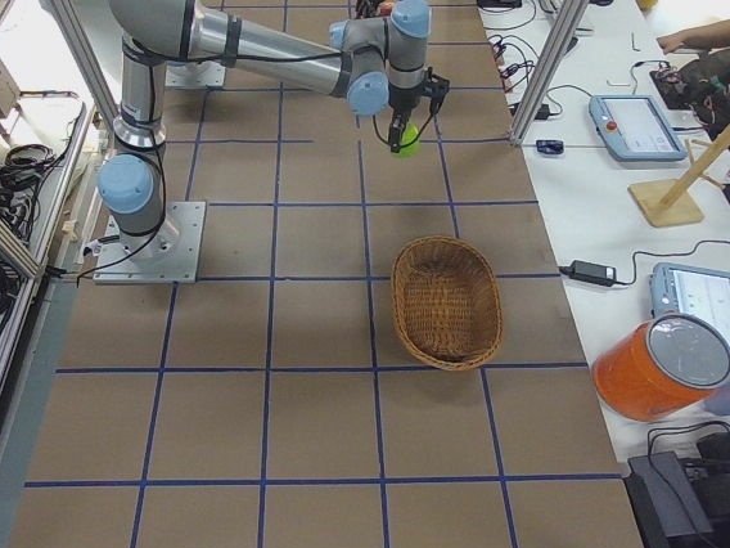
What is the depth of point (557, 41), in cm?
113.5
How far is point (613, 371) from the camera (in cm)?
103.6
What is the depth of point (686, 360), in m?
0.926
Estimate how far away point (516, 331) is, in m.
1.106
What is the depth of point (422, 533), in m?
0.898
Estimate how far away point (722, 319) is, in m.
1.175
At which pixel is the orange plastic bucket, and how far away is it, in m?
(662, 365), 0.920 m
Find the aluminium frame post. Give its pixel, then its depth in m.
(567, 27), 1.098 m
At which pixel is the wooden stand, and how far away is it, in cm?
(665, 203), 137.1 cm
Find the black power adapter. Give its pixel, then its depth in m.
(584, 272), 1.254 m
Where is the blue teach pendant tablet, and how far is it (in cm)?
(632, 129), 152.0 cm
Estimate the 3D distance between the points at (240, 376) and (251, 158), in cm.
67.4
